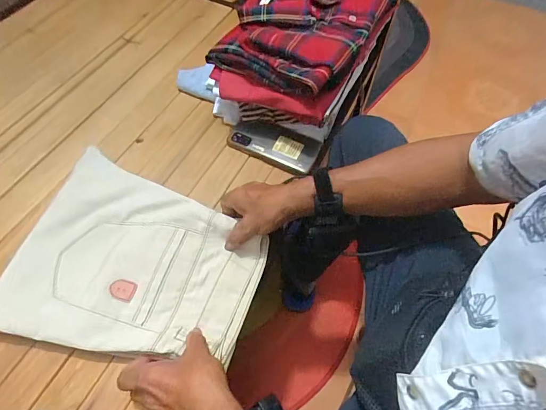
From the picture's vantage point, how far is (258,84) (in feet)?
1.885

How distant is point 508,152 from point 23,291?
0.579m

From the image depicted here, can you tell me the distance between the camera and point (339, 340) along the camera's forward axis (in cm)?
83.3

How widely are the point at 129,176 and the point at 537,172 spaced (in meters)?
0.531

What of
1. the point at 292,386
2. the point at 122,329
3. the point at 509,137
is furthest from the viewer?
the point at 292,386

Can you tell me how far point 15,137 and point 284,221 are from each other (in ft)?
1.700

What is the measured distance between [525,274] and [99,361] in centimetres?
47.6

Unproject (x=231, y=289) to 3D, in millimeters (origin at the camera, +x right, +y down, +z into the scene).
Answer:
(-55, 117, 484)

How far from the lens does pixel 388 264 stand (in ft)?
1.647

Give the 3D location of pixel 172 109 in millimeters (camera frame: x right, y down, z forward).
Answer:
(-189, -180, 676)

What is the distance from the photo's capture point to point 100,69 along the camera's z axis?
0.735 m

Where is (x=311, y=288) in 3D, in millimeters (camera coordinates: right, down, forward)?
(95, 202, 838)

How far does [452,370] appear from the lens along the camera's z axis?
10.48 inches

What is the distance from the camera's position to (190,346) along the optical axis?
40.4 centimetres

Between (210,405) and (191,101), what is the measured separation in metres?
0.536

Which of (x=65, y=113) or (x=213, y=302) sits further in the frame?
(x=65, y=113)

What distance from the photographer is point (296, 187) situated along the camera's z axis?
0.439m

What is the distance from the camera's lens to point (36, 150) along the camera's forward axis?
625 millimetres

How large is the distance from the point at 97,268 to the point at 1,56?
0.613 meters

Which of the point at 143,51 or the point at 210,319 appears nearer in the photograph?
the point at 210,319

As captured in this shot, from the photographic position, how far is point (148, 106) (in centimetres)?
73.2

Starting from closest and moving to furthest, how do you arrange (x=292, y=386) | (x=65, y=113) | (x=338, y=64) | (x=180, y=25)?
(x=338, y=64) < (x=65, y=113) < (x=292, y=386) < (x=180, y=25)

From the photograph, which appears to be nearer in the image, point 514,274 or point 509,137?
point 514,274
